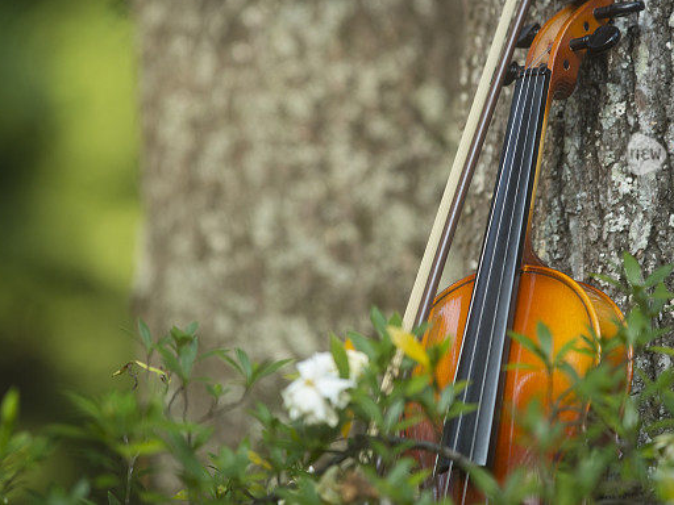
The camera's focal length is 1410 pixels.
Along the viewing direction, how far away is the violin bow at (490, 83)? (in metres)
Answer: 0.99 m
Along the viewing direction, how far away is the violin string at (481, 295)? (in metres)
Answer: 0.94 m
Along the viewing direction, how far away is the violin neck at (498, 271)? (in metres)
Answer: 0.94 m
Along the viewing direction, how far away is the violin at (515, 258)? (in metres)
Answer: 0.94 m
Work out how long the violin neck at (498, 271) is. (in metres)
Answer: 0.26 m
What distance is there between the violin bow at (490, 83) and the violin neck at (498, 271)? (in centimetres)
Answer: 14 cm
